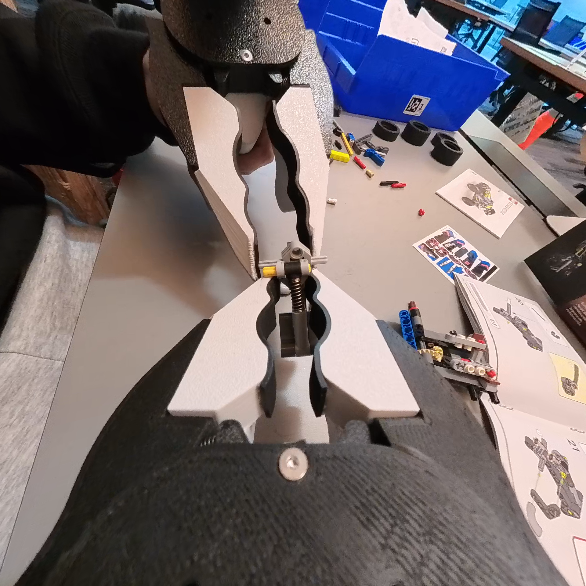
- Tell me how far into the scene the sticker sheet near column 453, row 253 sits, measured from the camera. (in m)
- Roughly 0.286 m from the viewpoint.
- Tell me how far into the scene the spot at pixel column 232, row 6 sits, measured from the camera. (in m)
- About 0.124 m from the camera.
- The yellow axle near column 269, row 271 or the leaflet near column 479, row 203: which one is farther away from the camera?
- My answer is the leaflet.
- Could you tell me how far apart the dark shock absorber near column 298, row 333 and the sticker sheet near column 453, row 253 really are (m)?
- About 0.251 m, straight-line.
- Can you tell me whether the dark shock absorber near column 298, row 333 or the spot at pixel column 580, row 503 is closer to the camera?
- The dark shock absorber near column 298, row 333 is the nearer one.
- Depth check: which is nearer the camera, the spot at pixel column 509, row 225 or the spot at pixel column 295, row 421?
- The spot at pixel column 295, row 421 is nearer.
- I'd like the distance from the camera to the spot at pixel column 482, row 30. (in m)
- It's roughly 4.049 m from the lens.
